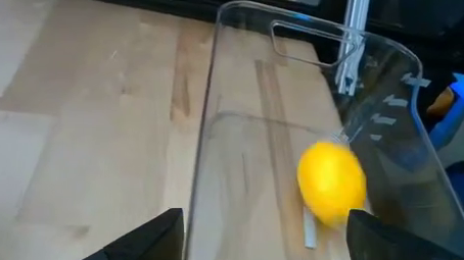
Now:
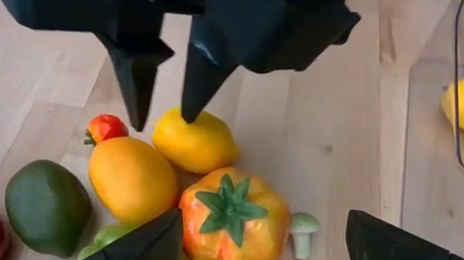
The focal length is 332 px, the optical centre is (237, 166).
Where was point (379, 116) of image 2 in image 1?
[162, 180]
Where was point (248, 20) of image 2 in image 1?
moved
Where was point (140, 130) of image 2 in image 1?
out of view
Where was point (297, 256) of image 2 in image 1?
out of view
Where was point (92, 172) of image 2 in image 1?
out of view
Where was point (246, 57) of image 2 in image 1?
moved
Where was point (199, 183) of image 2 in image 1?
out of view
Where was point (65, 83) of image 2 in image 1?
out of view
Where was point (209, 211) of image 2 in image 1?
out of view
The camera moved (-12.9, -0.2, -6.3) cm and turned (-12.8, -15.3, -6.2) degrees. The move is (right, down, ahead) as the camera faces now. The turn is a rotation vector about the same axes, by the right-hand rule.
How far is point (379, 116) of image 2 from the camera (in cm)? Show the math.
Match in image 1: (162, 180)
Lens distortion: small
Without the rotation = (162, 180) rotated by (12.8, 15.3, 6.2) degrees = (255, 102)
Parallax in x = 255 − 379 = -124 px
Pixels from centre = 255 − 237 = 18 px
Depth = (focal length × move right − pixels from centre × move ahead) ÷ parallax = (332 × (-12.9) − 18 × (-6.3)) ÷ (-124) = (-4282.8 − (-113.4)) ÷ (-124) = -4169.4 ÷ (-124) = 33.6 cm
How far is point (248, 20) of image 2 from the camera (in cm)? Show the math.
Match in image 1: it moved, so can't triangulate
Depth ≈ 13.3 cm
